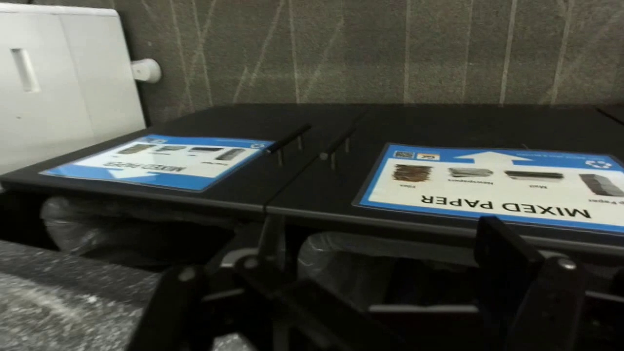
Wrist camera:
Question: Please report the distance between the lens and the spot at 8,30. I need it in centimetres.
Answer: It's roughly 84.2 centimetres from the lens.

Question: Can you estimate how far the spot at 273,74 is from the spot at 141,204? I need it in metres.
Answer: roughly 0.722 metres

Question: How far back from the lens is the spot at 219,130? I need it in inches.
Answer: It's 28.2 inches away.

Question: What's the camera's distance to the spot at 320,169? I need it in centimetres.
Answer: Its depth is about 47.1 centimetres.

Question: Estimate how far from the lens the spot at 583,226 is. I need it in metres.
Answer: The spot at 583,226 sits about 0.308 metres away.

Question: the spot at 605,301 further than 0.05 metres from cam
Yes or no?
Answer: yes

